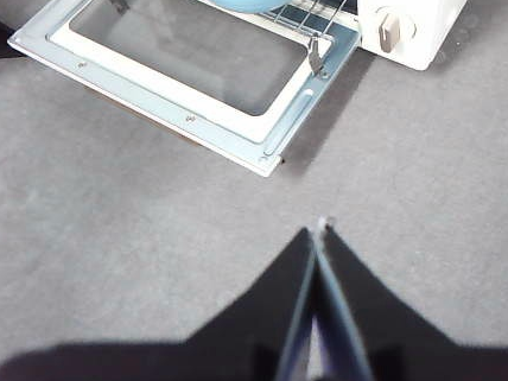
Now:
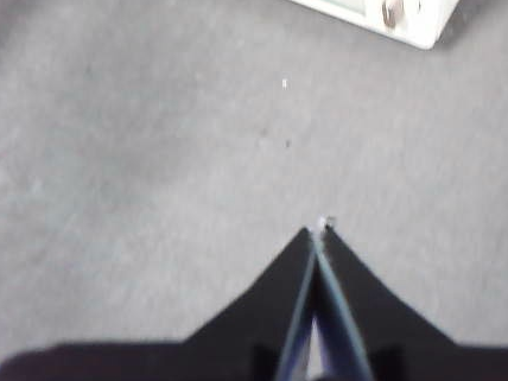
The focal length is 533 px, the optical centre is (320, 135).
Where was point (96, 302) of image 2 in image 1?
[88, 312]
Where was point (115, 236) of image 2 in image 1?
[109, 248]
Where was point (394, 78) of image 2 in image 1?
[388, 100]
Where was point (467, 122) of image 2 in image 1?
[458, 145]
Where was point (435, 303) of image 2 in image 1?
hidden
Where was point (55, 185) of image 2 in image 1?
[51, 195]
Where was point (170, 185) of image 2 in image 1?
[165, 198]
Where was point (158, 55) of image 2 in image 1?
[158, 70]
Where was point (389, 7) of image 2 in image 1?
[386, 29]
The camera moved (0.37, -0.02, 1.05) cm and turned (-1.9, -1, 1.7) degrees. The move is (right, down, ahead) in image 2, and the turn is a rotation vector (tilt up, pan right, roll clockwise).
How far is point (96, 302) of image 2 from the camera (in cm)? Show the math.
Match in image 1: (88, 312)
Lens distortion: small
Corrected for the turn = (88, 312) rotated by (1.9, 1, -1.7) degrees = (106, 298)
Shift in x = 106 − 96 = 10 px
Pixels from centre = 106 − 320 = -214 px
Depth = (focal length × move right − pixels from centre × move ahead) / shift = (533 × 0.37 − (-214) × 1.05) / 10 = (197.21 − (-224.7)) / 10 = 421.91 / 10 = 42.2 cm
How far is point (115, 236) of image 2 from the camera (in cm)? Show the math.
Match in image 1: (109, 248)
Lens distortion: small
Corrected for the turn = (109, 248) rotated by (1.9, 1, -1.7) degrees = (124, 235)
Shift in x = 124 − 115 = 9 px, too small to triangulate
Depth ≈ 45.0 cm
